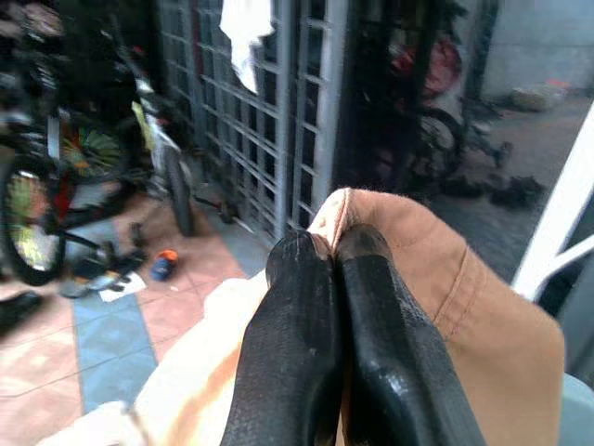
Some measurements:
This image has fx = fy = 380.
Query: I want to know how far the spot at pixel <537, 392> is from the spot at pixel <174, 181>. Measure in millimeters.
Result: 1312 millimeters
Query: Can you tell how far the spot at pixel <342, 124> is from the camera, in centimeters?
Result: 97.9 centimeters
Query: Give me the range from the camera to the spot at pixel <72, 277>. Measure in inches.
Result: 49.1 inches
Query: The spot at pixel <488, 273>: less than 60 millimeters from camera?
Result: No
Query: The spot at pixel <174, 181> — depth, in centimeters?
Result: 131.2 centimeters
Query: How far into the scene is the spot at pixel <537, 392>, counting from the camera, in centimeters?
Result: 11.2 centimeters
